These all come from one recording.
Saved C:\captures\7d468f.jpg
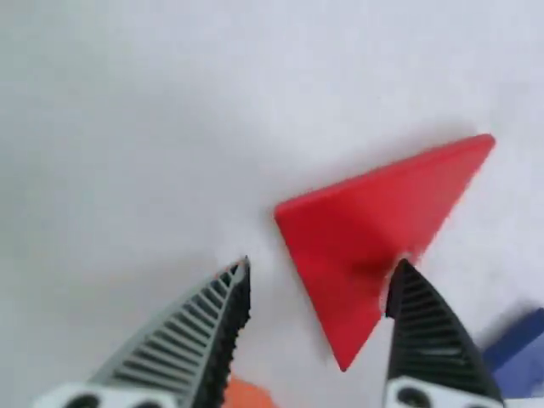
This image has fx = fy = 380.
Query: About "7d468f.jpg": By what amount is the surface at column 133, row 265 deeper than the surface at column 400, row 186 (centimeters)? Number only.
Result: 2.6
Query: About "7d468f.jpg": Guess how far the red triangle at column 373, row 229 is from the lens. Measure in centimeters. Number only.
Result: 12.3
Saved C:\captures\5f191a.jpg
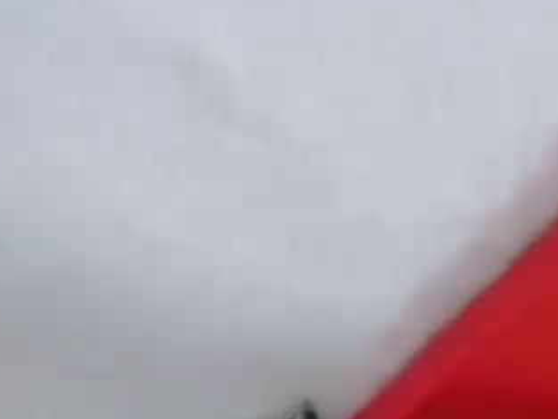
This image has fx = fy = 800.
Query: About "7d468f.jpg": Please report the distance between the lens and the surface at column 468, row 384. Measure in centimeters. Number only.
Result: 7.8
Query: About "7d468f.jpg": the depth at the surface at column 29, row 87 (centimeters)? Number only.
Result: 12.1
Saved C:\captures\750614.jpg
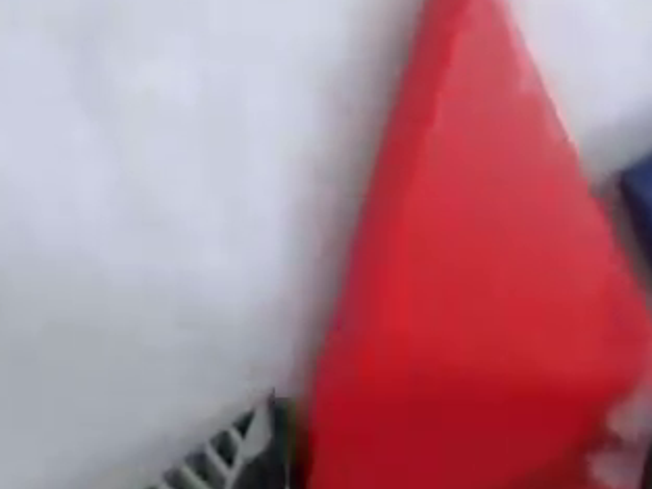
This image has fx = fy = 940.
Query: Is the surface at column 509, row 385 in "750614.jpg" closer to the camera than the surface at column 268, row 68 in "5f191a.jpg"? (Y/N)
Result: N
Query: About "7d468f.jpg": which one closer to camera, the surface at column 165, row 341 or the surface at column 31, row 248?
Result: surface at column 165, row 341
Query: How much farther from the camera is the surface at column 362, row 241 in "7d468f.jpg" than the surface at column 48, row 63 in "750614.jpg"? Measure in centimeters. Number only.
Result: 3.1
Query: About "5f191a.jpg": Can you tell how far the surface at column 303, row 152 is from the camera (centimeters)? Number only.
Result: 9.8
